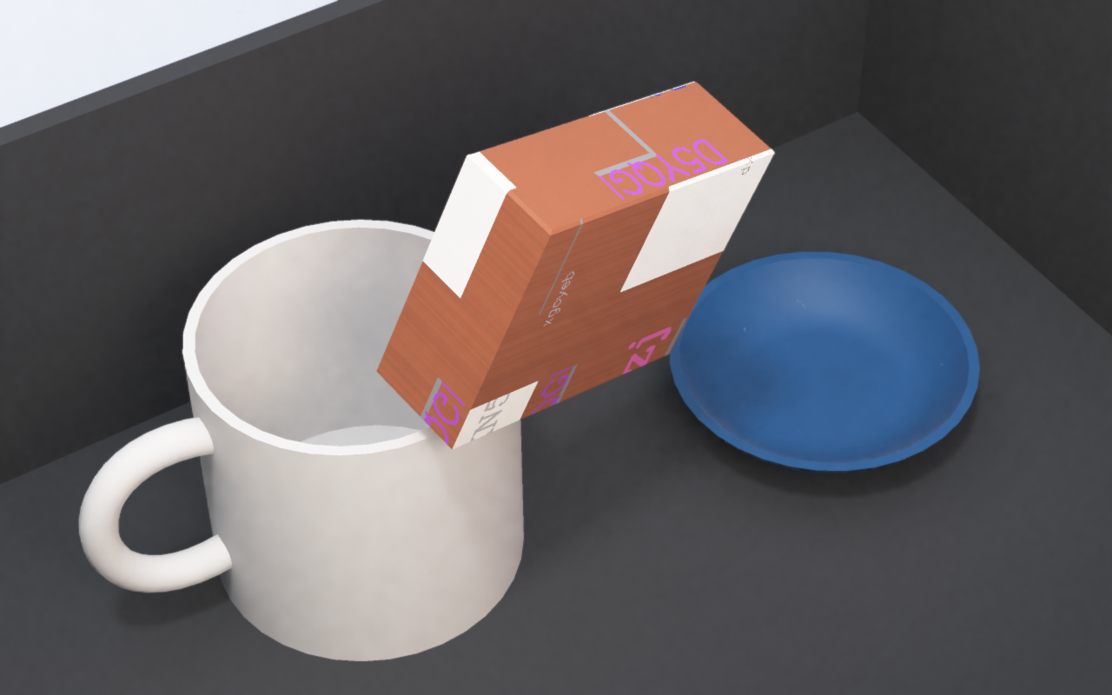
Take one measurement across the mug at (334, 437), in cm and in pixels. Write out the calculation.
Actual size ≈ 11.7 cm
Edge pixels: (265, 634), (410, 225)
Size in pixels = √((410 − 265)² + (634 − 225)²) = 434 px
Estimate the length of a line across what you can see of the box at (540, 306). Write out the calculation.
Actual size ≈ 9.4 cm
Edge pixels: (471, 440), (651, 95)
Size in pixels = √((651 − 471)² + (440 − 95)²) = 389 px
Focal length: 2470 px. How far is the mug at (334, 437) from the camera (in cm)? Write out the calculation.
Depth = focal length × actual size ÷ size in pixels = 2470 × 11.7 ÷ 434 = 66.6 cm
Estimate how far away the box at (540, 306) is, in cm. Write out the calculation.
Depth = focal length × actual size ÷ size in pixels = 2470 × 9.4 ÷ 389 = 59.7 cm
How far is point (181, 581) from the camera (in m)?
0.655
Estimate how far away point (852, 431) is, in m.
0.715
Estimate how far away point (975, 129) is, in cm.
76.7
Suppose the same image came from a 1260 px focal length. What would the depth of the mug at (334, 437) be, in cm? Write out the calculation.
Depth = focal length × actual size ÷ size in pixels = 1260 × 11.7 ÷ 434 = 34.0 cm
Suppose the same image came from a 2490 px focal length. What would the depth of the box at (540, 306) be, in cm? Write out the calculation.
Depth = focal length × actual size ÷ size in pixels = 2490 × 9.4 ÷ 389 = 60.2 cm
